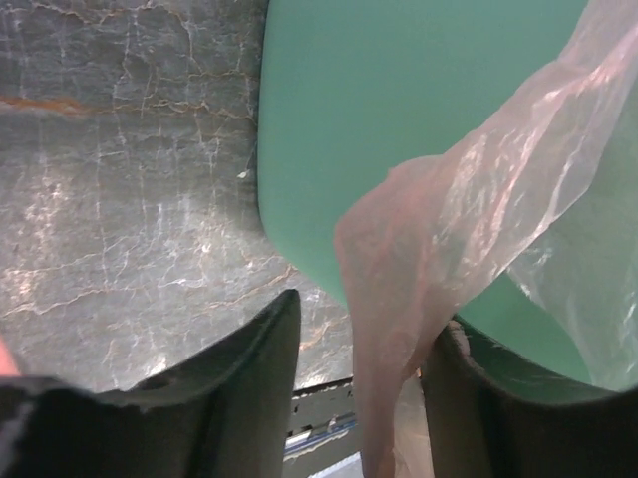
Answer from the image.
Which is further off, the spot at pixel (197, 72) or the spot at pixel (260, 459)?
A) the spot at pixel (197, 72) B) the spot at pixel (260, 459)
A
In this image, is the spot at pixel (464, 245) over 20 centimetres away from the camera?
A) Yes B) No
B
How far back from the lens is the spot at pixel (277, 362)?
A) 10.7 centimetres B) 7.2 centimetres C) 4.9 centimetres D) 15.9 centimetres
A
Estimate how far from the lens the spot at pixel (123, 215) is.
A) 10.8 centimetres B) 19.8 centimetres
B
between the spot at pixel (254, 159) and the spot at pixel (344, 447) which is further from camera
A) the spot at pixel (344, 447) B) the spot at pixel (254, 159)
A
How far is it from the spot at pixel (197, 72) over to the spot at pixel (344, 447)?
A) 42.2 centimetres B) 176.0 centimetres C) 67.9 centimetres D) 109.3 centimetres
A
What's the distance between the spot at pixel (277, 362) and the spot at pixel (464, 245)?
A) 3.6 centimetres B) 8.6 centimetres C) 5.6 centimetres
C
